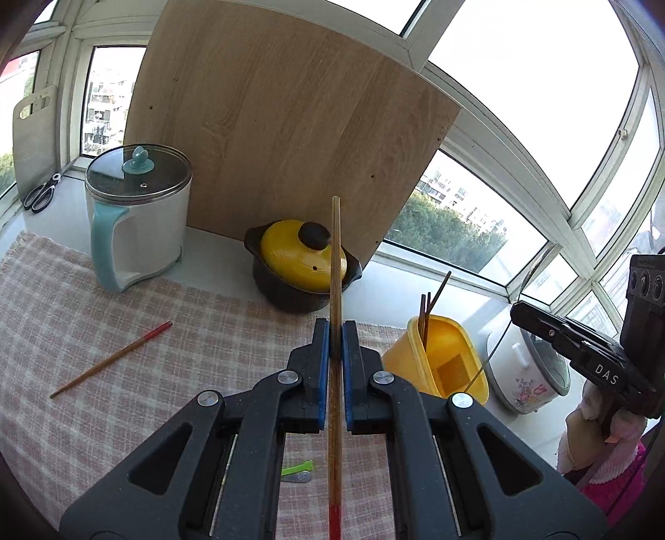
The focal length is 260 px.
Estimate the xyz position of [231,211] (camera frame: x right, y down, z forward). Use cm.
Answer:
(-18.5, -9.2, 43.4)

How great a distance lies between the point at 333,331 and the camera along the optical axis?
0.378 ft

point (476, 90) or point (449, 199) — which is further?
point (449, 199)

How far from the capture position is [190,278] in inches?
14.15

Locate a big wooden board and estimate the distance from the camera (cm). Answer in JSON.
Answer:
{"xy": [283, 125], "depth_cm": 35.6}

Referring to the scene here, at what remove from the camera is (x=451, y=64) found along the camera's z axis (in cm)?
37.5

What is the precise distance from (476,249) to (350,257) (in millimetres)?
531

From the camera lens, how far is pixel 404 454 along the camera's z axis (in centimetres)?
4.6

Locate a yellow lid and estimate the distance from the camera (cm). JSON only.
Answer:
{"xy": [301, 266], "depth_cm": 35.9}

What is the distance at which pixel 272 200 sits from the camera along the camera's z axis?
43.5 cm

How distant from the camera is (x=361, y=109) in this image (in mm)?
357

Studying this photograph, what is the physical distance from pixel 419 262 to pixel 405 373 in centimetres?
46.8

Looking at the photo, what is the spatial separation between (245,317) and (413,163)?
38.7 cm

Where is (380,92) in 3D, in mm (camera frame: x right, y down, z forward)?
(75, -273, 340)

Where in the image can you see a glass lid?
(111, 174)

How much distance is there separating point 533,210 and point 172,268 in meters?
0.89

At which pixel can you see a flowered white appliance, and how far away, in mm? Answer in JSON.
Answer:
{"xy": [527, 377], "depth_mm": 389}

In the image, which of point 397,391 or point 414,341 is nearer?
point 397,391

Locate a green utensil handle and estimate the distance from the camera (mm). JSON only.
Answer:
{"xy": [297, 467], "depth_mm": 230}

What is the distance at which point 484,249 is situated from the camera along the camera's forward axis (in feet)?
2.48

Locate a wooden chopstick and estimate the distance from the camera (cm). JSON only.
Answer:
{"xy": [336, 257], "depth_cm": 14.6}

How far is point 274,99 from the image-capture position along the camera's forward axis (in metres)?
0.33

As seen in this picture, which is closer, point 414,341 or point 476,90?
point 414,341
